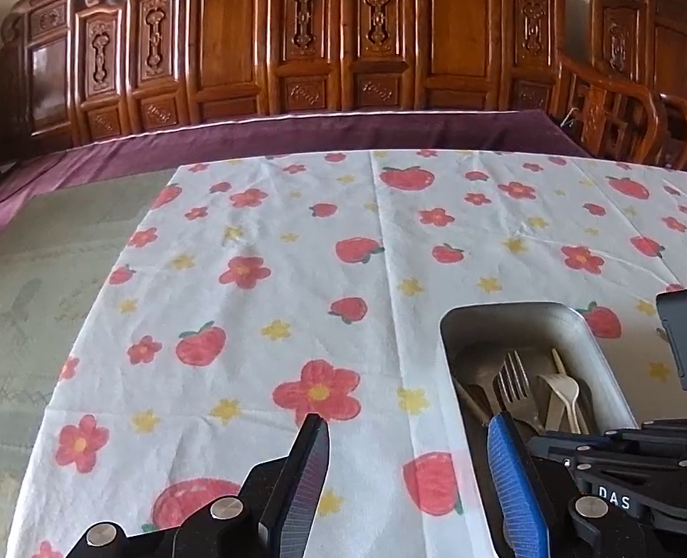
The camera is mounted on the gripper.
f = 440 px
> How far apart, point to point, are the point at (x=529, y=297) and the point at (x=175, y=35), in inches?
That's roughly 52.2 inches.
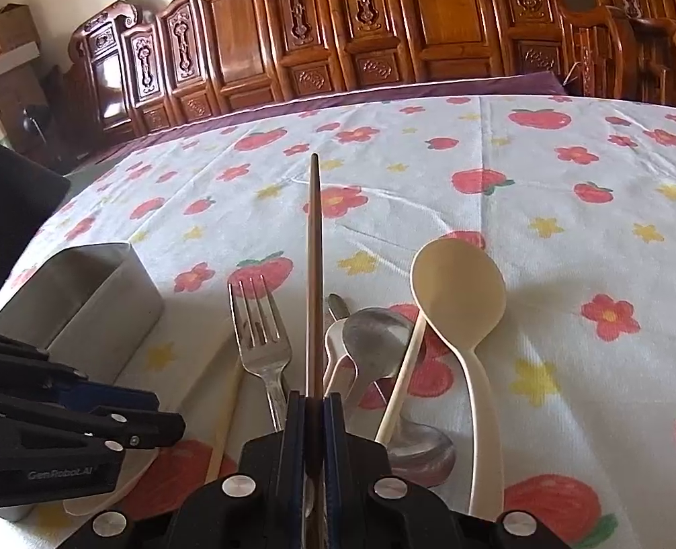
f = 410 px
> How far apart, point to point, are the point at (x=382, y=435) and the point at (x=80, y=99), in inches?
That's roughly 83.3 inches.
